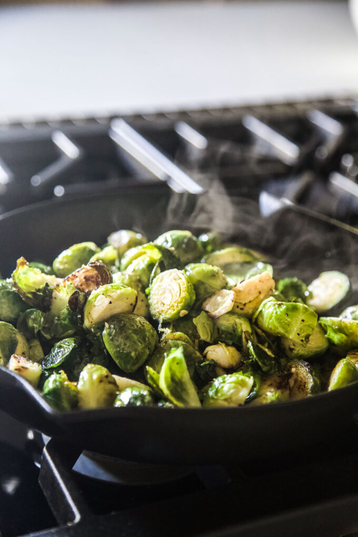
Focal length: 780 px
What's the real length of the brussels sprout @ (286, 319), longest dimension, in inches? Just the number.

1.5

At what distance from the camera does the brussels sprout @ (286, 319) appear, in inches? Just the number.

18.8

